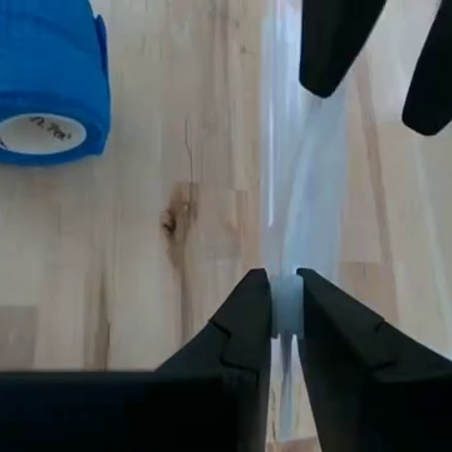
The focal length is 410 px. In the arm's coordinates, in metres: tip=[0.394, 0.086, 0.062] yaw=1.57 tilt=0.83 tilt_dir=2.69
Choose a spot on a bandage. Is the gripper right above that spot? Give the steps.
Bandage: pixel (20, 80)
Spot straight below the gripper: (192, 325)
Error right in the picture ≈ -0.074 m
Error up in the picture ≈ 0.058 m
Picture right, in the arm's axes = (cos(yaw), sin(yaw)) = (cos(1.57), sin(1.57)) = (0.001, 1.000)
Picture up, in the arm's axes = (-sin(yaw), cos(yaw)) = (-1.000, 0.001)
Move = error right × picture right + error up × picture up = -0.074 × (0.001, 1.000) + 0.058 × (-1.000, 0.001) = (-0.058, -0.074) m
Target = tip + move = (0.394, 0.086) + (-0.058, -0.074) = (0.336, 0.012) m
Length of the move = √((-0.058)² + (-0.074)²) = 0.094 m
Lined up (within 0.02 m)? 0.094 ≥ 0.02, so no
